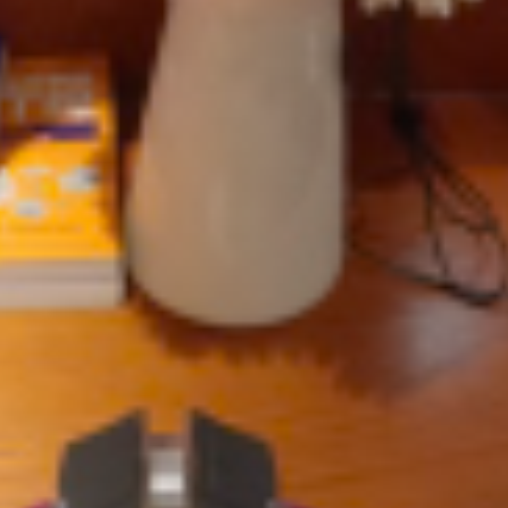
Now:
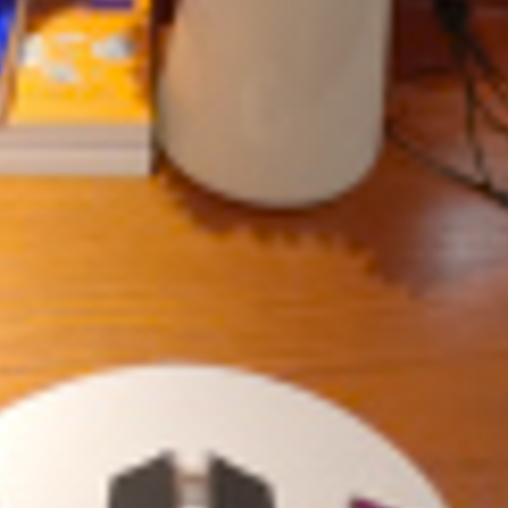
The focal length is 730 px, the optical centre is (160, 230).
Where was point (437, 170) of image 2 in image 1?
[400, 274]
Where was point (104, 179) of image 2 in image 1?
[77, 311]
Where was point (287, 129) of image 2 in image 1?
[251, 255]
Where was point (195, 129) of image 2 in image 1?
[163, 257]
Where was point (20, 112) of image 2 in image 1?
out of view
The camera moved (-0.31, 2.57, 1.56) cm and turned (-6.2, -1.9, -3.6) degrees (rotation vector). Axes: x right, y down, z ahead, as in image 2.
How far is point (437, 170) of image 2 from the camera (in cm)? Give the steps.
Match in image 1: (400, 274)
Lens distortion: too large to triangulate
Estimated depth ≈ 40.8 cm
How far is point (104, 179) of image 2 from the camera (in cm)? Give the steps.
Match in image 1: (77, 311)
Lens distortion: small
Corrected for the turn = (77, 311) rotated by (6.2, 1.9, 3.6) degrees = (99, 227)
Shift in y = 227 - 179 = 48 px
Pixels from centre = 227 - 230 = -3 px
Depth = (focal length * move down - pixels from centre * move ahead) / shift = (730 * 2.57 - (-3) * 1.56) / 48 = (1876.1 - (-4.68)) / 48 = 1880.78 / 48 = 39.2 cm
